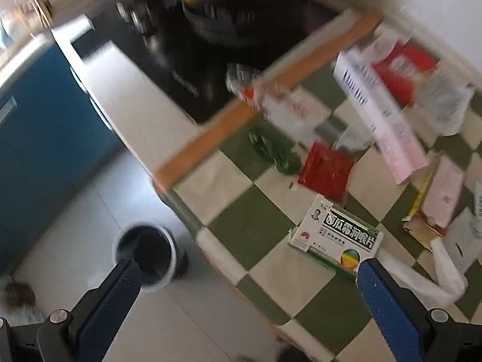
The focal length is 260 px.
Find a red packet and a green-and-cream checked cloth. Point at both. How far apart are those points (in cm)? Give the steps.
Red packet: at (325, 168), depth: about 31.2 cm
Green-and-cream checked cloth: at (272, 234), depth: about 29.6 cm
Gap in the image plane: about 10.3 cm
Depth gap = 31.2 - 29.6 = 1.6 cm
Distance = sqrt(gap in the image plane^2 + depth gap^2) = sqrt(10.3^2 + 1.6^2) = 10.4 cm
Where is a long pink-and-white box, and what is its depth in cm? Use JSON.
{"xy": [383, 116], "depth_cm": 29.7}
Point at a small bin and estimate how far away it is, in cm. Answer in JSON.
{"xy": [147, 251], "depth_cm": 92.2}
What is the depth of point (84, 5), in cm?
54.6
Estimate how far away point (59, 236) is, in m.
1.110
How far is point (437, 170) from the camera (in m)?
0.291
